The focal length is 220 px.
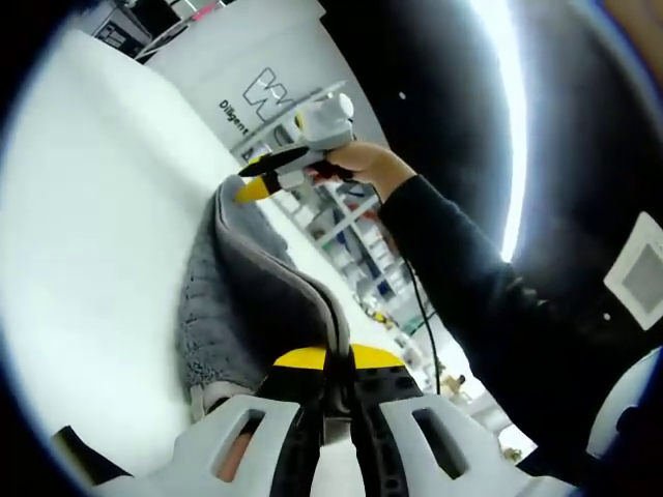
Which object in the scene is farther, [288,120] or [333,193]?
[333,193]

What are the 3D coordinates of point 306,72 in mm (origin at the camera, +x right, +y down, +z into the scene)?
(-378, -2320, 2198)

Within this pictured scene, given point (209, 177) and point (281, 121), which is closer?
point (209, 177)

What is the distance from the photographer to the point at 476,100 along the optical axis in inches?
60.32

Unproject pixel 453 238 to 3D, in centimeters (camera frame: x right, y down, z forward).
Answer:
(15.6, -1.3, 25.9)

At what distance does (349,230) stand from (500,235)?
266.2 cm

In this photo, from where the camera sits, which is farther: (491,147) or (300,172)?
(491,147)

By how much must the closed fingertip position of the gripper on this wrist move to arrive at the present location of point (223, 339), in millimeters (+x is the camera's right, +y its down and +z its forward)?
(-60, 0, -20)

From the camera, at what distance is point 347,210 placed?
286.1 cm

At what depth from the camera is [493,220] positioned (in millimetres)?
2651

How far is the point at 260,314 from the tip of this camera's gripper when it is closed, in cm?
5.6

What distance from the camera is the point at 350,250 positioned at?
13.983 ft

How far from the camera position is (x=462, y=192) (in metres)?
2.859

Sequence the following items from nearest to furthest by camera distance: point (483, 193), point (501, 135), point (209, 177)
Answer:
point (209, 177), point (501, 135), point (483, 193)

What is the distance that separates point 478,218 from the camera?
2957 mm

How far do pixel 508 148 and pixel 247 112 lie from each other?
3108 millimetres

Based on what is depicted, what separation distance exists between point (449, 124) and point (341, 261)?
101.51 inches

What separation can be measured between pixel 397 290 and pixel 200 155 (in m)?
4.726

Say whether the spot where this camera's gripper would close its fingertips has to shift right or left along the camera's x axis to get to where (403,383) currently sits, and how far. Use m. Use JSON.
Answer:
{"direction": "right", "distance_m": 0.029}

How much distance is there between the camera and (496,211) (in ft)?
8.170

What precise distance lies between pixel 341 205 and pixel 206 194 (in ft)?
8.398

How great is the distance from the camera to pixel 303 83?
2272mm

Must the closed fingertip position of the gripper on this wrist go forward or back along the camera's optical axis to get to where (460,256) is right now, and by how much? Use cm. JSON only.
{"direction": "forward", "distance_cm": 12.8}

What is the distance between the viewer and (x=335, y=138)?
256 millimetres

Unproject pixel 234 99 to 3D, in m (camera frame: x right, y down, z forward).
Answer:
(-1.232, -1.831, 2.038)

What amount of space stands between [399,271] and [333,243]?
5.318 ft

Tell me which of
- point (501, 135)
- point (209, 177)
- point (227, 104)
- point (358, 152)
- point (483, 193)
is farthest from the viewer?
point (483, 193)
